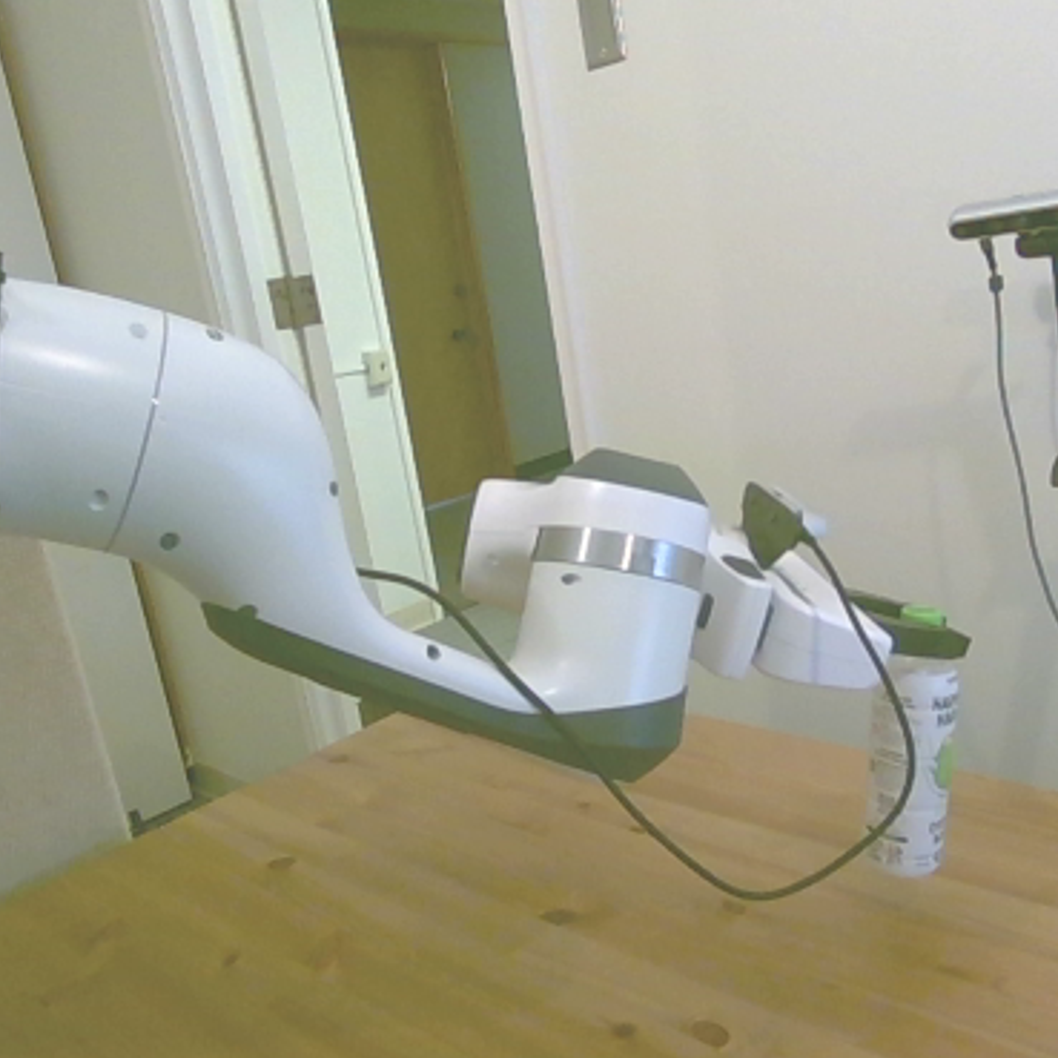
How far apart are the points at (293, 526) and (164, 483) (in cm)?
5.6
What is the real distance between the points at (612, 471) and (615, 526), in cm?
3.1
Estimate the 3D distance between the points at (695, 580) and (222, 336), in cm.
27.3
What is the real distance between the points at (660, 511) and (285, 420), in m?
0.203
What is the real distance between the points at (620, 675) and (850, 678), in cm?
16.0
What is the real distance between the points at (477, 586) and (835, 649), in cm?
21.8
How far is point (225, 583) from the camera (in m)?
0.494
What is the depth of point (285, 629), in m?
0.506
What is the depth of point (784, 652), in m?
0.671
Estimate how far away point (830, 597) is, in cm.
73.4
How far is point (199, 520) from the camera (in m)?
0.472
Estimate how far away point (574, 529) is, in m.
0.604
